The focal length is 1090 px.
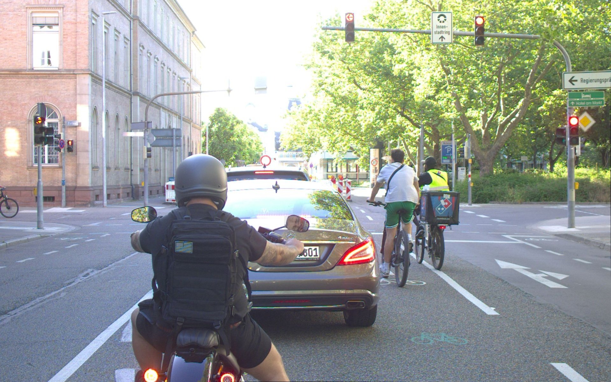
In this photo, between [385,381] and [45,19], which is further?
[45,19]

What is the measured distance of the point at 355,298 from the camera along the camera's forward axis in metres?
9.57

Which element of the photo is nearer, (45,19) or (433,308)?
(433,308)

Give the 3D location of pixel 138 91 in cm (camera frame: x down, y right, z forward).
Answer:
(-515, -896, 5931)

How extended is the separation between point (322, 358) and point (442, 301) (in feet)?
14.1

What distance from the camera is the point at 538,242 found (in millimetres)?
25140

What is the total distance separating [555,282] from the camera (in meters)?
15.6

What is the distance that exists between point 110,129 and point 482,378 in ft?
146

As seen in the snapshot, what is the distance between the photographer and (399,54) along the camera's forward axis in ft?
199

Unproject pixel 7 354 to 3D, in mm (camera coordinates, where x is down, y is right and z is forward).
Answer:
(1429, -2547, 9381)

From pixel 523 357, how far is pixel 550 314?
2887 mm

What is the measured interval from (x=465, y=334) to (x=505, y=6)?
40.5 metres

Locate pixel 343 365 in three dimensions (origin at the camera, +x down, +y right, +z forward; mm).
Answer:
(1413, 317, 8676)

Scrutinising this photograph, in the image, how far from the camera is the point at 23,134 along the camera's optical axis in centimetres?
4834

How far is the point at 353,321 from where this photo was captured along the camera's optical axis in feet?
34.8

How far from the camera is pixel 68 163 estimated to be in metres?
48.5

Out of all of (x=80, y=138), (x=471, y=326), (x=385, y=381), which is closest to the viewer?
(x=385, y=381)

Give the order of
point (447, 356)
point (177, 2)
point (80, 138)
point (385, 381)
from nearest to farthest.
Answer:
point (385, 381) → point (447, 356) → point (80, 138) → point (177, 2)

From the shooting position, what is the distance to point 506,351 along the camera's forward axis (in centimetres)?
927

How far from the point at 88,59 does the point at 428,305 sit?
124 feet

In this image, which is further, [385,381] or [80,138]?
[80,138]

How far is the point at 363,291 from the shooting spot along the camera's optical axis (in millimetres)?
9580

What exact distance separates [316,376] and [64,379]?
1.89 metres
